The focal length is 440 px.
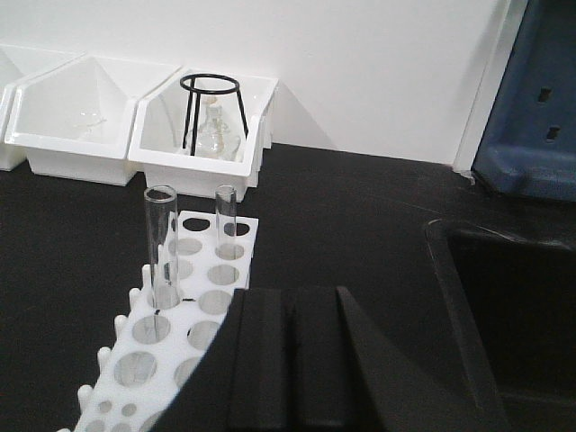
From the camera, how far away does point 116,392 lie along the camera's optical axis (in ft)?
0.797

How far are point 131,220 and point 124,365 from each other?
0.309 m

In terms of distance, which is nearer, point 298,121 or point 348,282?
point 348,282

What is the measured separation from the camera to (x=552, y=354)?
66.1 centimetres

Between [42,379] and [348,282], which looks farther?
[348,282]

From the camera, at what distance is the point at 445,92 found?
2.322 feet

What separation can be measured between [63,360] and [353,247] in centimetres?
32.1

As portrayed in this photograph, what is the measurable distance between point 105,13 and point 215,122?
26.5 centimetres

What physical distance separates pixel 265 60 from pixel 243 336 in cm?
67.1

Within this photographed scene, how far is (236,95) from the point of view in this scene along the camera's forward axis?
2.086 feet

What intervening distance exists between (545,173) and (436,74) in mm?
217

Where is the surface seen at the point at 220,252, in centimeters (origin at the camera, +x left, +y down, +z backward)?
(5.2, 4.0, -35.2)

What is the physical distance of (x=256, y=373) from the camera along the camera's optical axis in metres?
0.081

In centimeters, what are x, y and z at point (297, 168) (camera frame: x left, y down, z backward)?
(-1.6, -5.1, -70.1)

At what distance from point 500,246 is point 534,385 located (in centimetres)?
26.9

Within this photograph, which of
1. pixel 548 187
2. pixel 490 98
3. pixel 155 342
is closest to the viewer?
pixel 155 342

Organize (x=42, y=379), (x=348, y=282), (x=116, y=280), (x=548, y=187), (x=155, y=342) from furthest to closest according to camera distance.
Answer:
1. (x=548, y=187)
2. (x=348, y=282)
3. (x=116, y=280)
4. (x=42, y=379)
5. (x=155, y=342)

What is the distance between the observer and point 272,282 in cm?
47.3

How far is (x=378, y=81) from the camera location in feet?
2.334

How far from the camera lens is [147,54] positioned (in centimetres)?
73.0

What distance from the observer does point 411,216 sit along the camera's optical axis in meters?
0.611

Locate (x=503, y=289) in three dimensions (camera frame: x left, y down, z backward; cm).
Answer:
(-29.5, 12.0, -61.6)

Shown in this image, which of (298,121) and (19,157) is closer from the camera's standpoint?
(19,157)
